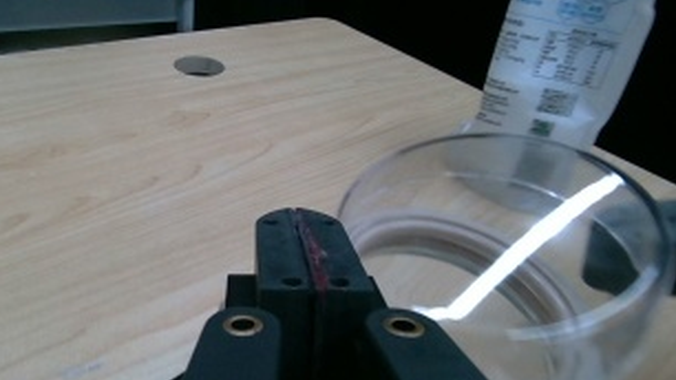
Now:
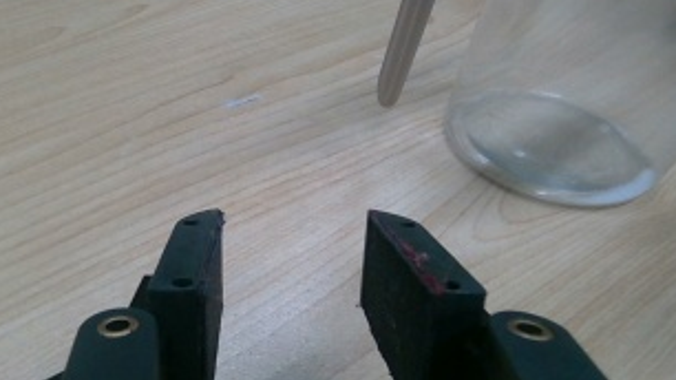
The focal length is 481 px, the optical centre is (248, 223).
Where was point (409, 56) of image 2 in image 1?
out of view
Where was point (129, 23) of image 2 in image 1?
[1, 241]
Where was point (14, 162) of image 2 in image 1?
out of view
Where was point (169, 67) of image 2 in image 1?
[23, 311]
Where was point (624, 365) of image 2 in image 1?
out of view
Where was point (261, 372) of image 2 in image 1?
out of view
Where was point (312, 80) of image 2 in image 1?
[165, 339]
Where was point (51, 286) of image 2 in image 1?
out of view
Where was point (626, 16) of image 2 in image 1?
out of view
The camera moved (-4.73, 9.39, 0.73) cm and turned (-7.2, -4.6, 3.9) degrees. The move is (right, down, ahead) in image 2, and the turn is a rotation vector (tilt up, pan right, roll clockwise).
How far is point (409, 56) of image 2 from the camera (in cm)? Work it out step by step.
Same point in image 1: out of view, so can't triangulate
Depth by eye ≈ 15.5 cm
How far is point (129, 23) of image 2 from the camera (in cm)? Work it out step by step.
Same point in image 1: (1, 241)
Lens distortion: small
With the camera's turn undone = (1, 241) rotated by (7.2, 4.6, -3.9) degrees = (47, 196)
Disparity in y = 196 - 23 = 173 px
Pixels from centre = 196 - 223 = -27 px
Depth = (focal length × move down - pixels from centre × move ahead) / disparity = (481 × 9.39 - (-27) × 0.73) / 173 = (4516.59 - (-19.71)) / 173 = 4536.3 / 173 = 26.2 cm
